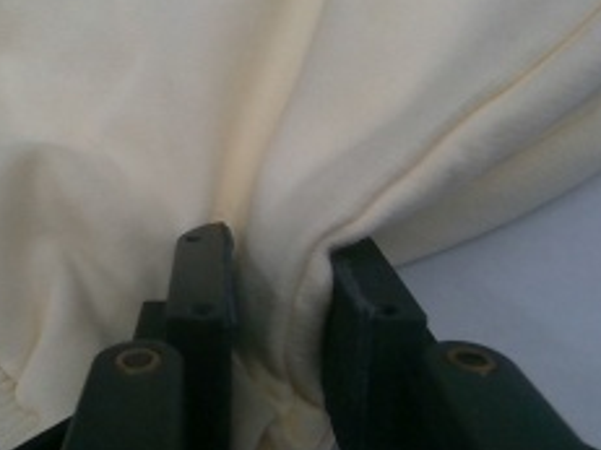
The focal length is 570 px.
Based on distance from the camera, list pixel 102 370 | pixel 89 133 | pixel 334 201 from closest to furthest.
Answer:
pixel 102 370 → pixel 334 201 → pixel 89 133

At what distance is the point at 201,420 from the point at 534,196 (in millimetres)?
68

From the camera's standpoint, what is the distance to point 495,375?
6.9 cm

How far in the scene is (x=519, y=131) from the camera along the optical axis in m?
0.093

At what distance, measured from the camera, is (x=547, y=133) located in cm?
9.8

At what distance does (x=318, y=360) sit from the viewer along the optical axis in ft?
0.292

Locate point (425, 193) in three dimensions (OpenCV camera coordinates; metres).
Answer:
(0.019, -0.005, 0.091)

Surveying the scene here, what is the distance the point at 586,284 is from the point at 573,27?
0.154ft

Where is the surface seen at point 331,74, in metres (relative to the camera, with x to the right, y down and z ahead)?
(0.005, -0.025, 0.098)

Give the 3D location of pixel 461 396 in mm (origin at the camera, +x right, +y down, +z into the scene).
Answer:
(17, 19, 65)

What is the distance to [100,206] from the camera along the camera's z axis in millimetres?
104

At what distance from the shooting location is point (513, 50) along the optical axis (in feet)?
0.311

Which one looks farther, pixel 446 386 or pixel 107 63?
pixel 107 63

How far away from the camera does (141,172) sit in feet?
0.351

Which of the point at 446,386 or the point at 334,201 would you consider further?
the point at 334,201

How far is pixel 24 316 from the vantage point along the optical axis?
4.00 inches

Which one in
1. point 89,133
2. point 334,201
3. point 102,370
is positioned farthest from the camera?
point 89,133

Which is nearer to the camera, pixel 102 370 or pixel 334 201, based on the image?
pixel 102 370

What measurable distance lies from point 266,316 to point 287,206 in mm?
18

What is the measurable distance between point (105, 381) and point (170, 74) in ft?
0.227

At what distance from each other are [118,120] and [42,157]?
17 millimetres

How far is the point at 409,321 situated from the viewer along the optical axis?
0.073m

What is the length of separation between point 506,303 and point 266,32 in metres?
0.069
